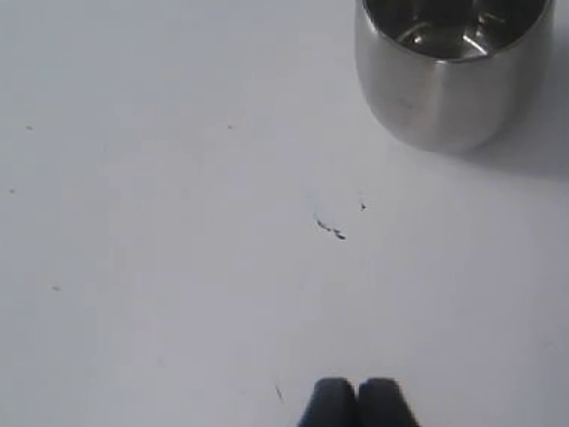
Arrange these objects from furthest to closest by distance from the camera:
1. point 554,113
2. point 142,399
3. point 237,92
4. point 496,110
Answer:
point 237,92
point 554,113
point 142,399
point 496,110

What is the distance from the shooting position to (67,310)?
0.312 metres

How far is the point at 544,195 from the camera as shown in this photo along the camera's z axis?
0.980ft

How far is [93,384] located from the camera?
296 millimetres

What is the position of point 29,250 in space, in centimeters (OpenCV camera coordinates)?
(-10.9, 1.6, 32.7)

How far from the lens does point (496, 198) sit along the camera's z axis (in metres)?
0.302

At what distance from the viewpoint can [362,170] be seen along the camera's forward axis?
1.044 feet

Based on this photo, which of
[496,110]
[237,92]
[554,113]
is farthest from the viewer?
[237,92]

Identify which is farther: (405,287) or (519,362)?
(405,287)

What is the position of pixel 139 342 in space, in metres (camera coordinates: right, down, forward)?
(-0.058, 0.052, 0.301)

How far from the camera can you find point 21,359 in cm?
30.6

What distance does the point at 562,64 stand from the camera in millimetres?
324

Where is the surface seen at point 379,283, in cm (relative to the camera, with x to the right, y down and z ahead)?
(3.8, 2.8, 29.4)

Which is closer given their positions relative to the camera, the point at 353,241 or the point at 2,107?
the point at 353,241

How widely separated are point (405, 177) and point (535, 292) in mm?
73

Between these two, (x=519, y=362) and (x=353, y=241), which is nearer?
(x=519, y=362)

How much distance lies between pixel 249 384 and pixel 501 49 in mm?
155

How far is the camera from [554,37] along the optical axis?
12.99 inches

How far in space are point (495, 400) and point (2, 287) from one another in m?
0.208

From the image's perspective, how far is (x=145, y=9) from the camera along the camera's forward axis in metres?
0.376

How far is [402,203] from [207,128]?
3.81 inches

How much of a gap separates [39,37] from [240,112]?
114 millimetres

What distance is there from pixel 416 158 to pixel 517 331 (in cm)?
8.6
